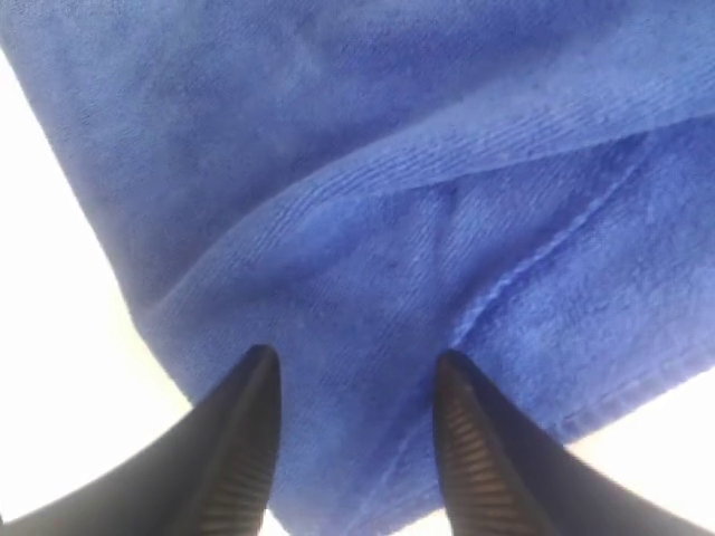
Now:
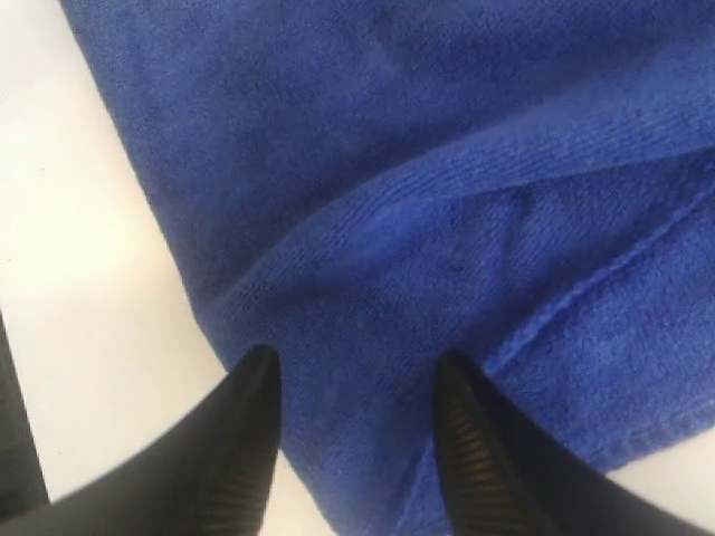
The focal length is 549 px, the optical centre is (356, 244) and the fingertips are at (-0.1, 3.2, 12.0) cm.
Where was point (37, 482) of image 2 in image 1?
out of view
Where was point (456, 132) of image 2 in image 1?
[381, 130]
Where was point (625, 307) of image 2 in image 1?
[551, 295]
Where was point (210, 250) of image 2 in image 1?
[145, 256]
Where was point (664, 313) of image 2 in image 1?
[587, 299]
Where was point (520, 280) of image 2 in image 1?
[451, 274]
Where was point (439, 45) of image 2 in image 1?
[361, 45]
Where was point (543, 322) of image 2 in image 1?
[477, 313]
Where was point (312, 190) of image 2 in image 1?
[245, 192]
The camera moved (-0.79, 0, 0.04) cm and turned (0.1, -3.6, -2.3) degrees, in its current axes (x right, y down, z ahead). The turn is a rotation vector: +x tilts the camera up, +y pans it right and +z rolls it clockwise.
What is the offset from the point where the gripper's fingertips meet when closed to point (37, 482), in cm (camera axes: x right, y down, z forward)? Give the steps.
In image 1: out of view, so can't triangulate
Depth ≈ 23.4 cm
Right of the camera ≈ -13.4 cm
Down from the camera ≈ 10.1 cm
Offset = (right, down, depth) − fingertips = (-13.4, 10.1, 23.4) − (-0.1, 3.2, 12.0) = (-13.3, 6.9, 11.4) cm
If I closed now, would that point be between the fingertips? no
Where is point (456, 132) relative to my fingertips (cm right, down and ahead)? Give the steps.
In image 1: (381, 130)
Lens distortion: small
Corrected for the turn = (381, 130) rotated by (-0.1, 3.6, 2.3) degrees = (420, 132)
Disparity in x = 420 − 456 = -36 px
Pixels from centre = 420 − 356 = 64 px
Depth = (focal length × move right − pixels from centre × move ahead) ÷ disparity = (549 × (-0.79) − 64 × 0.04) ÷ (-36) = (-433.71 − 2.56) ÷ (-36) = -436.27 ÷ (-36) = 12.1 cm
Right of the camera = (x − centre x) × depth ÷ focal length = (456 − 356) × 12.1 ÷ 549 = 2.2 cm
Down from the camera = (y − centre y) × depth ÷ focal length = (132 − 244) × 12.1 ÷ 549 = -2.5 cm
Offset = (right, down, depth) − fingertips = (2.2, -2.5, 12.1) − (-0.1, 3.2, 12.0) = (2.3, -5.7, 0.1) cm
If I closed now, would that point be between the fingertips? no
